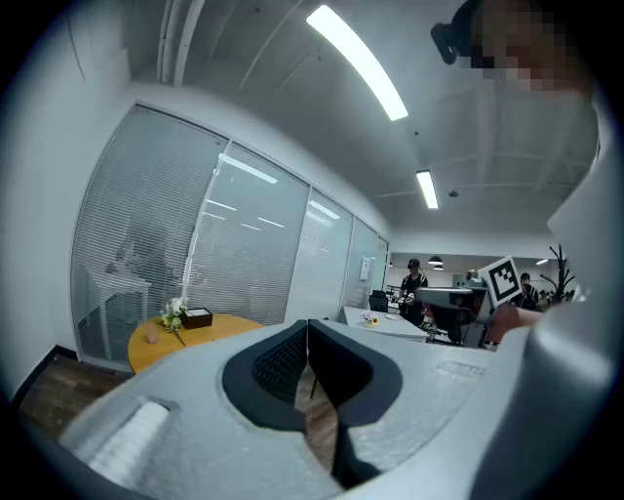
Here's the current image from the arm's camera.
Please tell me the depth of pixel (202,306) as seen from the camera. In feet, please. Round it. Return JSON. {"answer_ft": 4}
For this image, determine the depth of pixel (310,236). In feet, please. Round it. Return JSON. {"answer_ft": 6}
Measure the straight-line distance from pixel (407,334) to pixel (416,205). In feet, please. Round it. Return JSON. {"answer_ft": 12}
Is the distance from the camera to pixel (221,290) smaller than the distance from the camera to pixel (416,205)? Return JSON. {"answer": true}
Which of these two is further from the camera: pixel (407,334), pixel (314,194)? Return JSON. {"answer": "pixel (314,194)"}
